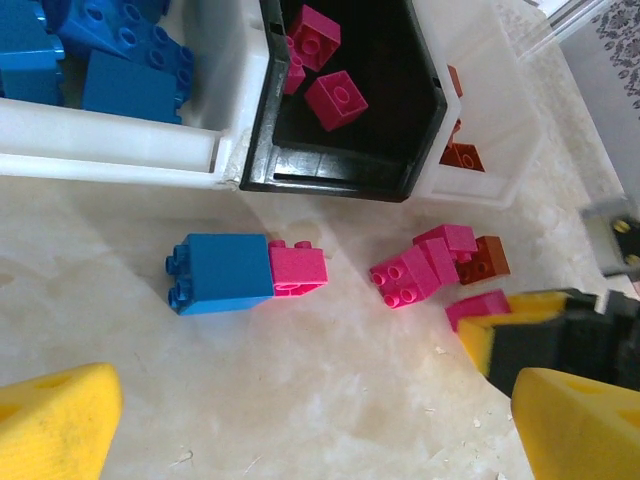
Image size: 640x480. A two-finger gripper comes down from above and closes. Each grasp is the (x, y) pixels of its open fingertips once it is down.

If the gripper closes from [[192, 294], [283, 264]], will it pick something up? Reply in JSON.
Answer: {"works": false, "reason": "too_narrow"}

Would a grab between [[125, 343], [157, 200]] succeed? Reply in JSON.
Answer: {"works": false, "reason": "slips"}

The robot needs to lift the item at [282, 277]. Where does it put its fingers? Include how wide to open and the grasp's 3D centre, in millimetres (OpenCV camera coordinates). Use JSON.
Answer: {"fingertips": [[235, 230], [248, 330]], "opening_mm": 54, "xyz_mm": [-38, 18, 207]}

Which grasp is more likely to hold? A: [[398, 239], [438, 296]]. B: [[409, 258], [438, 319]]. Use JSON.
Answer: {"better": "A", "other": "finger_hits_object"}

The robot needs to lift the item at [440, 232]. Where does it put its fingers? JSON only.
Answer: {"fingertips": [[401, 233], [440, 301]]}

